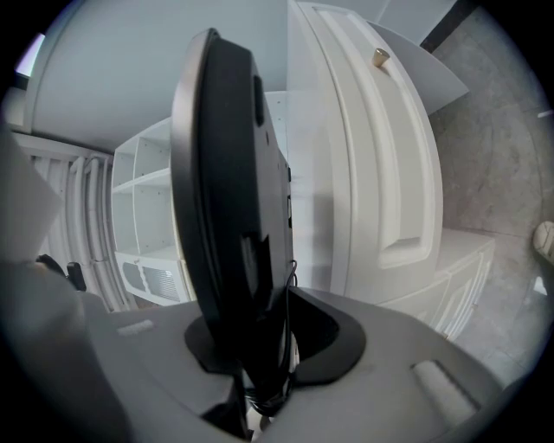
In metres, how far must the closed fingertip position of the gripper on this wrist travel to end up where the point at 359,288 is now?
0.088

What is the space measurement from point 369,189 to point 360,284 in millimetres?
89

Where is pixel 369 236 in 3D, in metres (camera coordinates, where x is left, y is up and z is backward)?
(-0.082, -0.014, -0.103)

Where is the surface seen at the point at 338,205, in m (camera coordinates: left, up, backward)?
(-0.054, 0.014, -0.111)

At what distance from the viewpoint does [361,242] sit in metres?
0.104

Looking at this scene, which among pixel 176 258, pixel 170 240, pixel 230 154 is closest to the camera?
pixel 230 154

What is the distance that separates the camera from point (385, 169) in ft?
0.317

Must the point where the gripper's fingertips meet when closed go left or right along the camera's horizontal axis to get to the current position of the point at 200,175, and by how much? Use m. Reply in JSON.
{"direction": "left", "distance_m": 0.022}

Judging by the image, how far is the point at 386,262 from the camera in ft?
0.345

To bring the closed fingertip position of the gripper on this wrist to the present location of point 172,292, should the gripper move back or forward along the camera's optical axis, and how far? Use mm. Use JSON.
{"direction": "forward", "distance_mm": 392}

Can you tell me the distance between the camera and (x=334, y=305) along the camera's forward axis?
0.068m

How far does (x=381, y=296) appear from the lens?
0.358ft

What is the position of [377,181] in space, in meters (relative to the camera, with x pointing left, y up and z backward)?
(-0.090, 0.036, -0.098)

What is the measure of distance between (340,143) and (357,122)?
1.19 inches

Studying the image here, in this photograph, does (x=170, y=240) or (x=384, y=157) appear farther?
(x=170, y=240)

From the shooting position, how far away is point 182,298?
0.491 m

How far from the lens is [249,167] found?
45 mm

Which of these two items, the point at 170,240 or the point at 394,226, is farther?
the point at 170,240

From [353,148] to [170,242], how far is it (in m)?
1.017

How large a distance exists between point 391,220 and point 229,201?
5.39 inches

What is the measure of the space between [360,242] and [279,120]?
73.5 cm

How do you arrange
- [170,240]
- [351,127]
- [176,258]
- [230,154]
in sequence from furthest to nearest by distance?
1. [170,240]
2. [176,258]
3. [351,127]
4. [230,154]

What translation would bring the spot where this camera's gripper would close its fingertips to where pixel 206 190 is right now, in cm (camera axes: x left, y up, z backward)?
(1.9, 6.4, 6.2)

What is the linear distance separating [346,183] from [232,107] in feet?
0.317

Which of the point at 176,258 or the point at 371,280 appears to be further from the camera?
the point at 176,258

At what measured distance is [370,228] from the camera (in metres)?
0.102

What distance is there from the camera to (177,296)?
1.639ft
